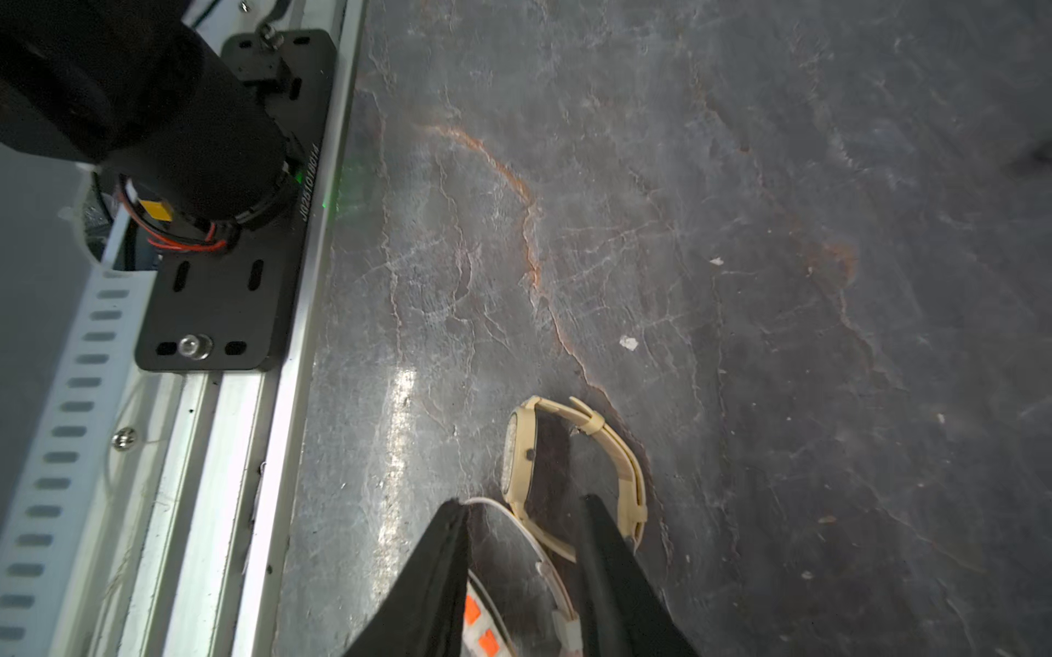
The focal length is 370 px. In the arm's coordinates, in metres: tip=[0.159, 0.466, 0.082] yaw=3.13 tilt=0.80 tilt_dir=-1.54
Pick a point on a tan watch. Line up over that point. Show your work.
Tan watch: at (520, 439)
Going straight down, the gripper lands at: (524, 510)
Gap right in the image ≈ -0.001 m
Gap up in the image ≈ 0.023 m
Image right, in the arm's axes = (cos(yaw), sin(yaw)) = (cos(3.13), sin(3.13)) = (-1.000, 0.012)
Image up, in the arm's axes = (-sin(yaw), cos(yaw)) = (-0.012, -1.000)
Move = gap right × image right + gap up × image up = -0.001 × (-1.000, 0.012) + 0.023 × (-0.012, -1.000) = (0.001, -0.023) m
Goal = tip + move = (0.159, 0.466) + (0.001, -0.023) = (0.160, 0.443) m
Length of the move = √(0.001² + (-0.023)²) = 0.023 m
Already lined up (within 0.02 m)? 0.023 ≥ 0.02, so no
